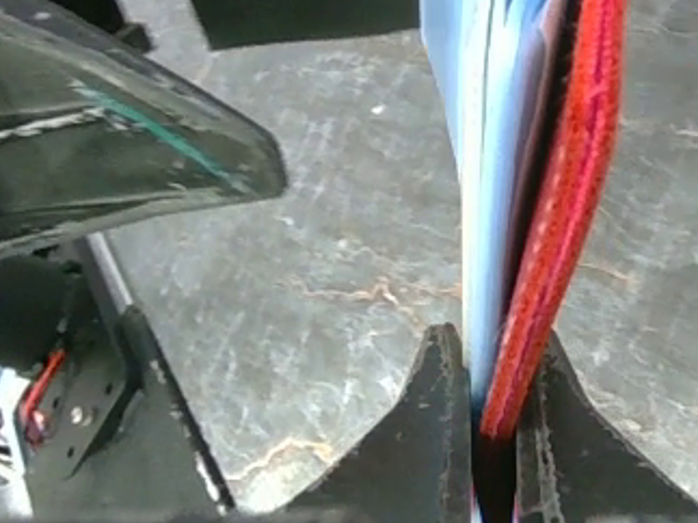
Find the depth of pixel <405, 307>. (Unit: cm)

Approx. 34.7 cm.

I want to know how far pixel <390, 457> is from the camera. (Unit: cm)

Approx. 9.3 cm.

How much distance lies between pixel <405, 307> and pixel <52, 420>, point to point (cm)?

Approx. 25.5 cm.

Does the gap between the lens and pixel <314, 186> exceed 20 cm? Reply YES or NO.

YES.

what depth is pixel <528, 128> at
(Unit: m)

Approx. 0.094 m.

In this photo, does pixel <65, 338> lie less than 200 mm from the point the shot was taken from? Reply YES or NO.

NO.

